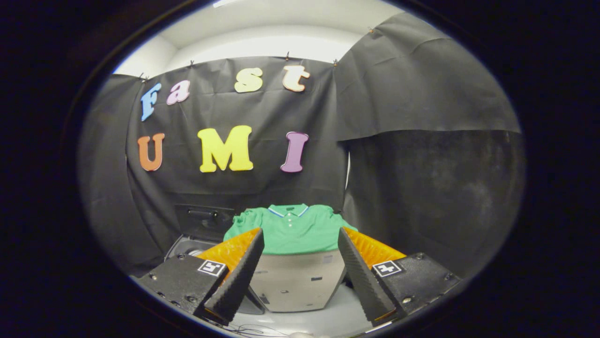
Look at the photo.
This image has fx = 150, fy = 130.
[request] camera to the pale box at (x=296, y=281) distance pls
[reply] About 38.7 centimetres from the camera.
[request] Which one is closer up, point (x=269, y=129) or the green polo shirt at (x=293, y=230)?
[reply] It looks like the green polo shirt at (x=293, y=230) is nearer.
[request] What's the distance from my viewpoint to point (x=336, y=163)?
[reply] Roughly 96.1 centimetres from the viewpoint.
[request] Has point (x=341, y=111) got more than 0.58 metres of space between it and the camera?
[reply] Yes.
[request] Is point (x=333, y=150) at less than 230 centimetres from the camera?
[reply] Yes.
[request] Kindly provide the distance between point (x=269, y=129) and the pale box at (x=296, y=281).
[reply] It's about 91.7 centimetres.
